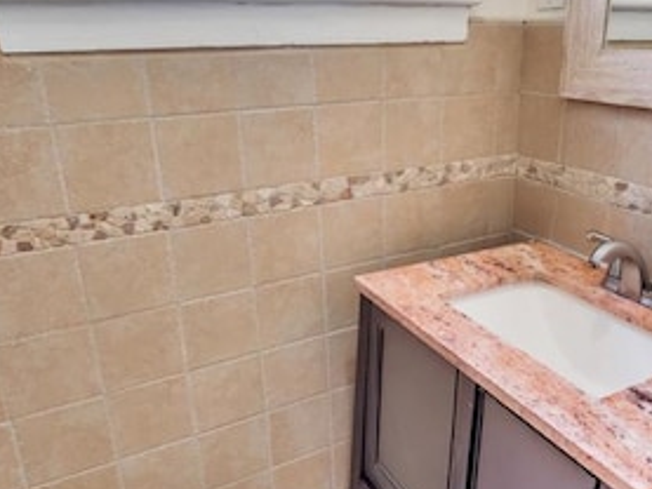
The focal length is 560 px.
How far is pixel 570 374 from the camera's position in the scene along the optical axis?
106 cm

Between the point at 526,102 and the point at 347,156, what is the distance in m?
0.46

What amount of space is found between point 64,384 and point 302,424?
0.49m

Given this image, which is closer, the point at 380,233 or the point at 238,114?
the point at 238,114

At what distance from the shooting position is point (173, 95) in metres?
0.98

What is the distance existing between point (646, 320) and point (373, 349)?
51cm

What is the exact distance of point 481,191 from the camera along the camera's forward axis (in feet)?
4.29

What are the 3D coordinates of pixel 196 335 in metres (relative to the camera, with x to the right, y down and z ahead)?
(-0.24, 0.17, 1.13)

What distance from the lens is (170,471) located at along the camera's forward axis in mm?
1195

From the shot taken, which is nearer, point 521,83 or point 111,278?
point 111,278

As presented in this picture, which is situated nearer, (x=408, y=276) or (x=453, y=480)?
(x=453, y=480)

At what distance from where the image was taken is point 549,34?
116 cm

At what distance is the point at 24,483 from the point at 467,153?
42.7 inches

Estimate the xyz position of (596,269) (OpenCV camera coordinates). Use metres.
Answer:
(0.59, 0.05, 1.15)

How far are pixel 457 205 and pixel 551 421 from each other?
0.68 meters

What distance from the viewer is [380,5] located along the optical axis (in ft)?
3.43

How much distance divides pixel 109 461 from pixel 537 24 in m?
1.26

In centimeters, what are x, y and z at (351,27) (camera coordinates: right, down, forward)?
(6, -41, 105)

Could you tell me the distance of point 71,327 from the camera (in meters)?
1.04

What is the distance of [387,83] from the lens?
44.1 inches

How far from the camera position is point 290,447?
1297 millimetres
